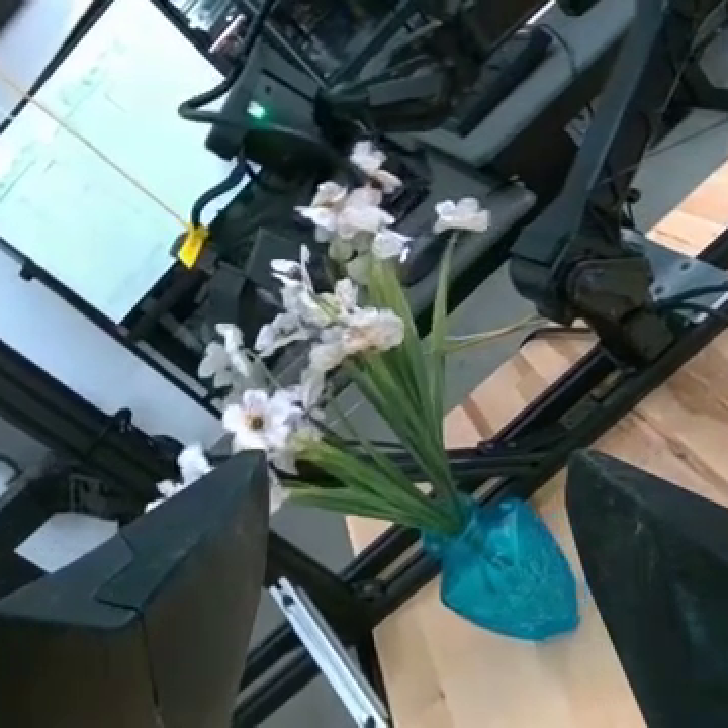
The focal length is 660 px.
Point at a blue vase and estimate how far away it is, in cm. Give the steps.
Location: (508, 587)
Endpoints: (441, 591), (563, 554)
Apparent span = √((563 - 441)² + (591 - 554)²) = 127 px
True span ≈ 9.1 cm
Distance from the camera = focal length · true span / apparent span = 660 · 9.1 / 127 = 47.3 cm
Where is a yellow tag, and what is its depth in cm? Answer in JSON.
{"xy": [199, 233], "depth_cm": 45.3}
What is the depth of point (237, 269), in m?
0.44
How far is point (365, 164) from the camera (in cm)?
43.4
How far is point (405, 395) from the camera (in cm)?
38.3
